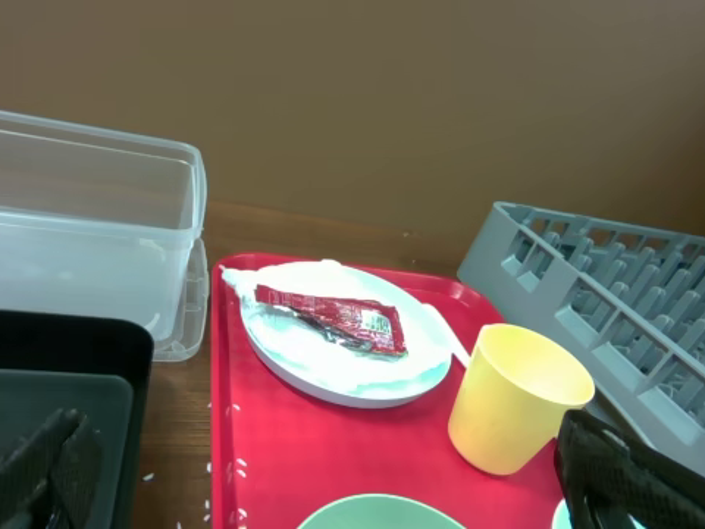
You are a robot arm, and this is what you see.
depth at the brown wall at (x=447, y=88): 24 inches
viewer distance to the spot at pixel (x=554, y=450): 15 inches
depth excess of the spot at pixel (x=557, y=315) over the spot at pixel (x=103, y=434): 7 inches
the spot at pixel (x=434, y=400) distance to camera: 15 inches
the spot at pixel (x=602, y=87) depth (from camera): 26 inches
the spot at pixel (x=494, y=222) / the brown wall at (x=447, y=88) distance: 7 inches
